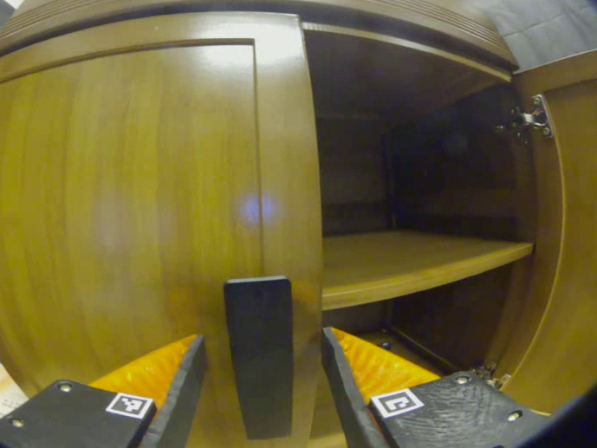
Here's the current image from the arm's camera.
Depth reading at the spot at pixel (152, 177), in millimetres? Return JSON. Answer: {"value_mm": 123}
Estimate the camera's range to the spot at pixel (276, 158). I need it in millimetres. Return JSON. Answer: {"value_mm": 138}
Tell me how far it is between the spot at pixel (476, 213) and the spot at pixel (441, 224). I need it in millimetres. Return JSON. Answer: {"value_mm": 85}
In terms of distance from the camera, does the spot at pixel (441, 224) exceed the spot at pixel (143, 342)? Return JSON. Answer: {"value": true}
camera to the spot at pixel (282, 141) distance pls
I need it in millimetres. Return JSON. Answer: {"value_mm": 139}
